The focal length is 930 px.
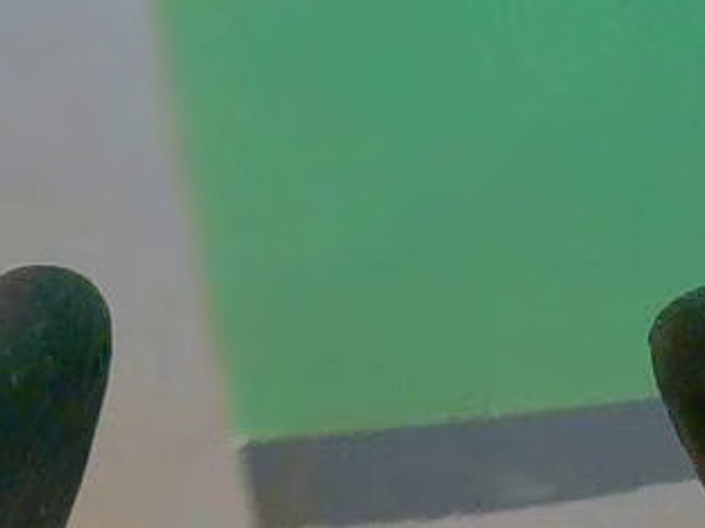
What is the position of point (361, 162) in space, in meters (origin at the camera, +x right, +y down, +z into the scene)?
(0.003, -0.032, 0.293)

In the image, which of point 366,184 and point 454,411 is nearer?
point 366,184

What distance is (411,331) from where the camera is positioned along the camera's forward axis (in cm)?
33.4

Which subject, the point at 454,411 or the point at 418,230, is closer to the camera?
the point at 418,230

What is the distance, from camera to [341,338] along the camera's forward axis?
33.3cm

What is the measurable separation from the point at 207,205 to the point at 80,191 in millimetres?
42

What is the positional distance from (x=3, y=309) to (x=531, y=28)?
218 millimetres

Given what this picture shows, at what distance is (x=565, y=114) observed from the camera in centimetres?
29.0

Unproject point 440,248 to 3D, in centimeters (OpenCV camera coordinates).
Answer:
(3.0, -0.5, 31.4)

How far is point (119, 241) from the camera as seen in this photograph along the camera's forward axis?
1.015ft

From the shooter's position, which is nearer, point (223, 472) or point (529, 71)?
point (529, 71)

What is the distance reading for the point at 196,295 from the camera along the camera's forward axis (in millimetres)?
322

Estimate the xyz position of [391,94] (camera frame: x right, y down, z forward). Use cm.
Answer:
(1.1, -5.2, 28.0)

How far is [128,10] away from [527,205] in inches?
5.53

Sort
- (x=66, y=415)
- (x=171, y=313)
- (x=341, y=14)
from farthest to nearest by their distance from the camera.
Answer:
(x=171, y=313) > (x=341, y=14) > (x=66, y=415)

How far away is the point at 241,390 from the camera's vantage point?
0.345 metres

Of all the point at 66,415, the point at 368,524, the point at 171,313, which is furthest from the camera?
the point at 368,524

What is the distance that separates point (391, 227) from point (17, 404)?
0.774 feet

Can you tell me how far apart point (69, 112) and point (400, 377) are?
5.99 inches

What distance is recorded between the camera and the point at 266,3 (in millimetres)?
262

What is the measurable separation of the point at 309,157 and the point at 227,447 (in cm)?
13.5

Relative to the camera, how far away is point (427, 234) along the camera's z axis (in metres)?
0.310

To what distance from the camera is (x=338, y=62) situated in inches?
10.75
